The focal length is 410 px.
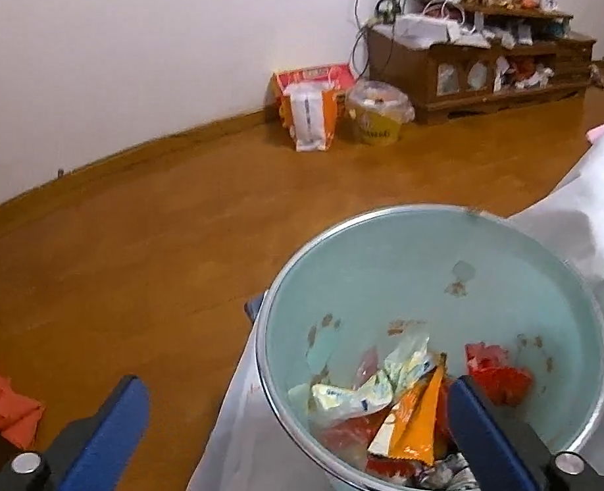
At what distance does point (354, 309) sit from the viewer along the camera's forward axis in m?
0.35

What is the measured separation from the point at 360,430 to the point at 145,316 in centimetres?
93.4

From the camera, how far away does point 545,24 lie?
1.78 metres

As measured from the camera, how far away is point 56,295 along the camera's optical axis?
1180 mm

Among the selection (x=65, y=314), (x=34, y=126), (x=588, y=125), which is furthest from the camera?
(x=588, y=125)

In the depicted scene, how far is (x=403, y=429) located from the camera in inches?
11.41

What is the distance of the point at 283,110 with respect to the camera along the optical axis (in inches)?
66.10

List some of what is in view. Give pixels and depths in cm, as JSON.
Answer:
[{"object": "pale teal bin", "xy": [402, 265], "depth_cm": 33.4}, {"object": "low TV cabinet", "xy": [479, 63], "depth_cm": 167.8}, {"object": "orange cloth", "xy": [0, 404], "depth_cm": 77.8}]

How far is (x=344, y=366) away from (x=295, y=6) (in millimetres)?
1788

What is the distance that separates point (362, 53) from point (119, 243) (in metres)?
1.50

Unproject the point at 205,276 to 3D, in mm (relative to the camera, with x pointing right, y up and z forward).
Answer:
(-287, -89, 1187)

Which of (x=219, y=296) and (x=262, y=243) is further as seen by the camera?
(x=262, y=243)

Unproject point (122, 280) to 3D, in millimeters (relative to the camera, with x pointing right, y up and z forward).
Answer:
(-571, -107, 1205)

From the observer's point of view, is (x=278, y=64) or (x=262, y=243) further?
(x=278, y=64)

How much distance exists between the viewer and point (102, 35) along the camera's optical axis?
55.87 inches

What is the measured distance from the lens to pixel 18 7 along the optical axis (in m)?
1.17

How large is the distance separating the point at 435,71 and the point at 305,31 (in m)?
0.64

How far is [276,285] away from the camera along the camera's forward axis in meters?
0.26
